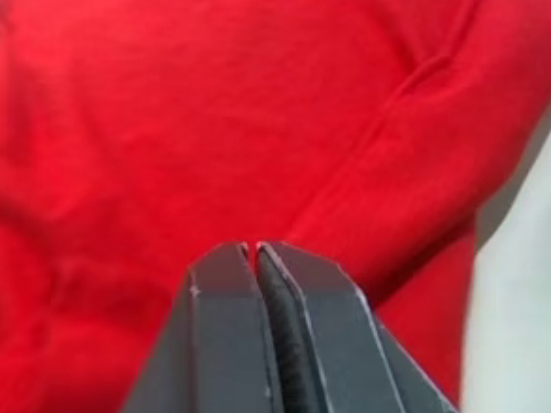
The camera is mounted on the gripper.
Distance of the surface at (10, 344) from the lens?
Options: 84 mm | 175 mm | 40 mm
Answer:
175 mm
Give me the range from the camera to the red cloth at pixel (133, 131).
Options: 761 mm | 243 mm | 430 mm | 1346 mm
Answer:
243 mm
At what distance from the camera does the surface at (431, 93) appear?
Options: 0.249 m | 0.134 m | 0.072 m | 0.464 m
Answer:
0.249 m
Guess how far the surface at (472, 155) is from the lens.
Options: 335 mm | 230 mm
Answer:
230 mm
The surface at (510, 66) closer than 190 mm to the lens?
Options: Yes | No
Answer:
No
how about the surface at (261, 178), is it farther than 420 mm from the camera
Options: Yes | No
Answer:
No
